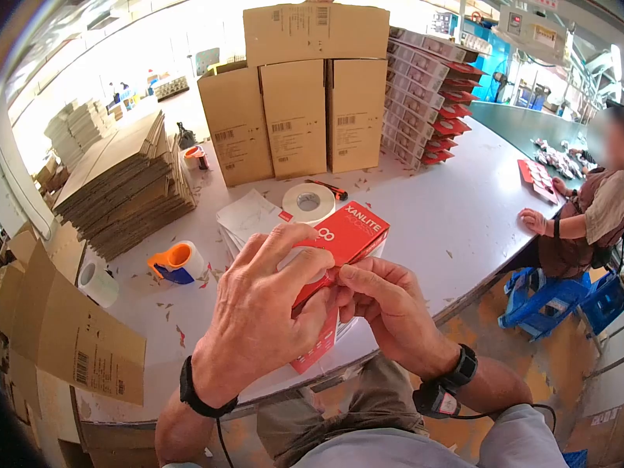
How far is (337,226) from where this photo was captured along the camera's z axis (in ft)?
0.88

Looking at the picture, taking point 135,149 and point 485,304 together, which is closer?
point 135,149

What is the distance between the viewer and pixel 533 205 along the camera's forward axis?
0.74 meters

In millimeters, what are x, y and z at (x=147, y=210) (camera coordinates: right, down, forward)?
(-543, -77, 652)

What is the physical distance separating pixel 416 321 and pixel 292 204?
584mm

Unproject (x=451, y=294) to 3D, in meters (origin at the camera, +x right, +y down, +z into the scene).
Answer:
(0.355, 0.155, 0.524)

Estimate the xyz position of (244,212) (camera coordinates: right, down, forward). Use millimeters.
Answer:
(-203, -64, 698)

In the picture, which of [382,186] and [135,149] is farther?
[382,186]

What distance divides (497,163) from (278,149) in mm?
1093

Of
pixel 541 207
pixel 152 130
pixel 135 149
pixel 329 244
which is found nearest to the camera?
pixel 329 244

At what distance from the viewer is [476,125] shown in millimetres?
1240

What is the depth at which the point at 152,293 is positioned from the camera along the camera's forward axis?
0.57 m

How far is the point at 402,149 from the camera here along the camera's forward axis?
89.8 cm

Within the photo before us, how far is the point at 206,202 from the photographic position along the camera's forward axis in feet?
2.65

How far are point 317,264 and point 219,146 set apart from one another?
705 millimetres

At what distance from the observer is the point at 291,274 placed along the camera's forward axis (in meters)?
0.17

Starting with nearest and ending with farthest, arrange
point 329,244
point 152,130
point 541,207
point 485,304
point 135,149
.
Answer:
1. point 329,244
2. point 135,149
3. point 152,130
4. point 541,207
5. point 485,304

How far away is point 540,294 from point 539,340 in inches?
19.34

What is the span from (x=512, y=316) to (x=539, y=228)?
0.75m

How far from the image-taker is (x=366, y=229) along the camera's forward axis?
26.2 centimetres

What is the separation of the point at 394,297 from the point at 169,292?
61.7 cm

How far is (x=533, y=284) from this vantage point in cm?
92.2
